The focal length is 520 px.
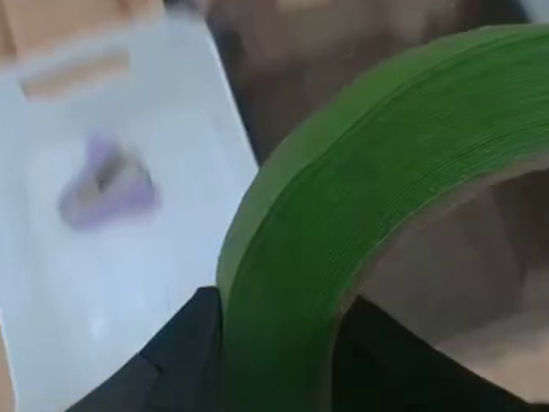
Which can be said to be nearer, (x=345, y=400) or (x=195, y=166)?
(x=345, y=400)

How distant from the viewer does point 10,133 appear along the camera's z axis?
27.0 centimetres

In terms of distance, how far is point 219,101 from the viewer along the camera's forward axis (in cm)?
23.3

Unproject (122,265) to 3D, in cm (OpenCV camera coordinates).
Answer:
(-8.7, 3.4, 28.7)

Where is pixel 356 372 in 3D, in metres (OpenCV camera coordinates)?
(0.012, 0.025, 0.079)

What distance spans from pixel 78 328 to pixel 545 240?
259mm

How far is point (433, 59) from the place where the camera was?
0.279 feet

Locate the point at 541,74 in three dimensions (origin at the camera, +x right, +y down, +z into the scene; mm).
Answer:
(41, -20, 84)

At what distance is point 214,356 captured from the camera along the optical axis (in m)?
0.08

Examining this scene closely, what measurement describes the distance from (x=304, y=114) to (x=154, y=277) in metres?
0.13

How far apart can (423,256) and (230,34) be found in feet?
0.54

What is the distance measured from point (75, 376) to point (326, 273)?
0.23m

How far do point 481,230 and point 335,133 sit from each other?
0.822ft

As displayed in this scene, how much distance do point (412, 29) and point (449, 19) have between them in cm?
2.7

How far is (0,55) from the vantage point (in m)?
0.33

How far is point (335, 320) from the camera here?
89mm

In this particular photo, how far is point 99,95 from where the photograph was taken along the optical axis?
277 mm

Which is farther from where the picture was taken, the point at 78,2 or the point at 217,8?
the point at 78,2

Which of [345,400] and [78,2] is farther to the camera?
[78,2]

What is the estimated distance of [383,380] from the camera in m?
0.07

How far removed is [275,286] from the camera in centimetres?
8.8

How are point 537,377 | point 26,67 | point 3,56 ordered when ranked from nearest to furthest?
point 26,67 → point 537,377 → point 3,56

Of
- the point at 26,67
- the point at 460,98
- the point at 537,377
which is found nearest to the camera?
the point at 460,98
